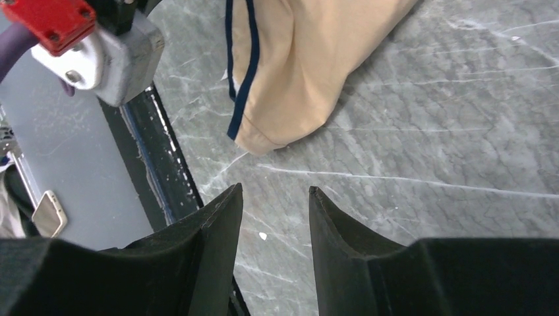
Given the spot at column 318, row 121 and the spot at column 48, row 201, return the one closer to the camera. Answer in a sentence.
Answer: Comparing the spot at column 318, row 121 with the spot at column 48, row 201, the nearer to the camera is the spot at column 318, row 121.
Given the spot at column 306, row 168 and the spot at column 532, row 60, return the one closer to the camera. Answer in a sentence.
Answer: Comparing the spot at column 306, row 168 with the spot at column 532, row 60, the nearer to the camera is the spot at column 532, row 60.
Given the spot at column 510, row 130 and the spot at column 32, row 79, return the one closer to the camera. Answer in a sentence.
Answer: Comparing the spot at column 510, row 130 with the spot at column 32, row 79, the nearer to the camera is the spot at column 510, row 130.
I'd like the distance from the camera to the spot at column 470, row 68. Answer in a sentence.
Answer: In camera coordinates, the spot at column 470, row 68 has a depth of 18.7 cm.
